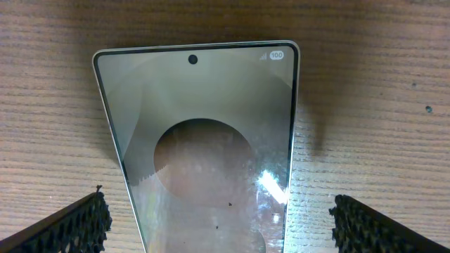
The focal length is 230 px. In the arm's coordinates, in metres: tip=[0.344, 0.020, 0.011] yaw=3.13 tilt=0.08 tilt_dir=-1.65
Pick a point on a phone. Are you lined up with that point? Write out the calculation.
Phone: at (199, 98)
Going straight down, the gripper lands at: (224, 182)
Error right in the image ≈ -0.010 m
Error up in the image ≈ 0.042 m
Image right, in the arm's axes = (cos(yaw), sin(yaw)) = (cos(3.13), sin(3.13)) = (-1.000, 0.012)
Image up, in the arm's axes = (-sin(yaw), cos(yaw)) = (-0.012, -1.000)
Move = error right × image right + error up × image up = -0.010 × (-1.000, 0.012) + 0.042 × (-0.012, -1.000) = (0.009, -0.042) m
Goal = tip + move = (0.344, 0.020) + (0.009, -0.042) = (0.353, -0.022) m
Length of the move = √(0.009² + (-0.042)²) = 0.043 m
Lined up (within 0.02 m)? 0.043 ≥ 0.02, so no
